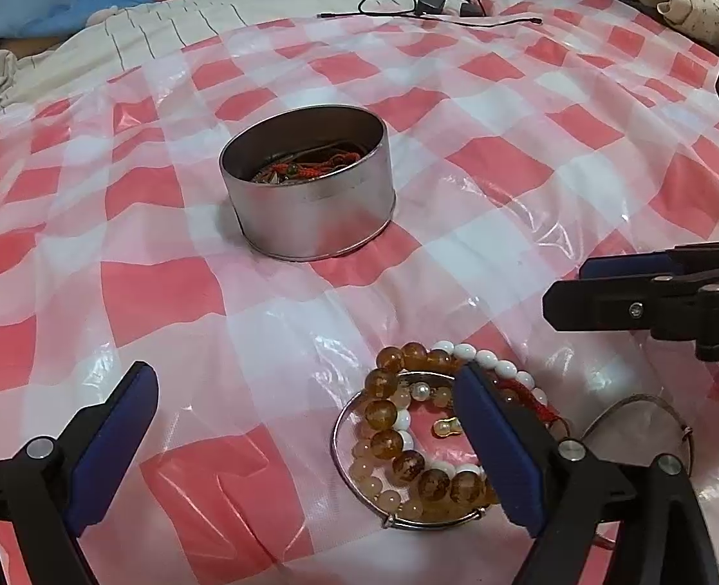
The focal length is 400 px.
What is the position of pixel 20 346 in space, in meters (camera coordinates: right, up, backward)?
(-0.176, -0.034, -0.152)

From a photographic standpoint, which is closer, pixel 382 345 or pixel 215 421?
pixel 215 421

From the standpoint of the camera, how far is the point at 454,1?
1.930ft

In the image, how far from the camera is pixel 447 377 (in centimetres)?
15.6

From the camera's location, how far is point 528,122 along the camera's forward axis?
263 millimetres

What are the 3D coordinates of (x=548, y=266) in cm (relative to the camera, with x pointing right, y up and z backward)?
(10.0, 1.2, -19.2)

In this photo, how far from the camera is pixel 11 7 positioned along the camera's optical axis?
0.412 m

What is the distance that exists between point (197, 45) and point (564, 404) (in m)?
0.544

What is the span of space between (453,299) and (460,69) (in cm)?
25.7

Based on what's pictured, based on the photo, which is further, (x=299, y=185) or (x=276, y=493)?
(x=299, y=185)

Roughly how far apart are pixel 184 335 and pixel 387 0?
28.16 inches

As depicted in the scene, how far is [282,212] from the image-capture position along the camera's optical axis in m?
0.194

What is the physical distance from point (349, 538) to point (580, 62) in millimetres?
436

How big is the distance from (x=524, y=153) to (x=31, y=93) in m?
0.746

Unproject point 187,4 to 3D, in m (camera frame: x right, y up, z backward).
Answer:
(-0.337, 0.595, -0.602)

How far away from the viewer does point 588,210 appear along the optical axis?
0.694 ft

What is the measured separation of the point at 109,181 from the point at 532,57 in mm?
428

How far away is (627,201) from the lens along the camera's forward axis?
0.708 ft

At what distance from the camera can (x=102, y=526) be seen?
10.7 centimetres

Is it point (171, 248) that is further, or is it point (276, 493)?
point (171, 248)

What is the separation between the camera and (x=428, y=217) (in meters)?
0.219

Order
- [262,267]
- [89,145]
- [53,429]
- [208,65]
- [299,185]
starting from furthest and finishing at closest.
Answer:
1. [208,65]
2. [89,145]
3. [262,267]
4. [299,185]
5. [53,429]

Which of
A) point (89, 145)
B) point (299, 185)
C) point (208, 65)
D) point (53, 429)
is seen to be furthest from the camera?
point (208, 65)
